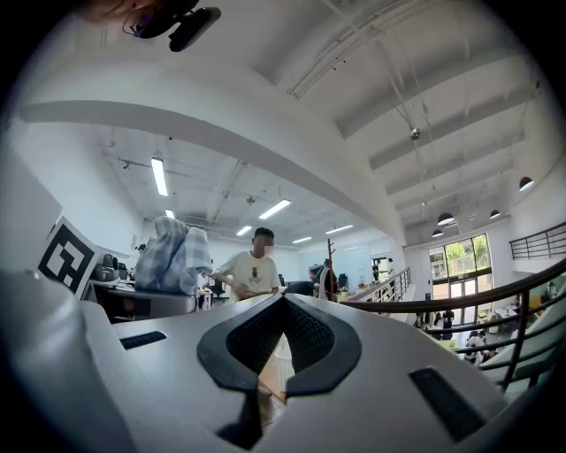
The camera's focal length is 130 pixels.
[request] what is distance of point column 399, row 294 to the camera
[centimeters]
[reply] 288.8 centimeters
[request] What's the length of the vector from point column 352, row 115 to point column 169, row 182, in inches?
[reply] 163.0 inches
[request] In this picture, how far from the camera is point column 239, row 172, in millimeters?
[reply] 2557 millimeters
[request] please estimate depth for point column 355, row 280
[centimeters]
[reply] 463.8 centimeters
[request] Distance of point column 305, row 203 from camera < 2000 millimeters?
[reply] no
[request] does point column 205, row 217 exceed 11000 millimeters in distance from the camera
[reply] no
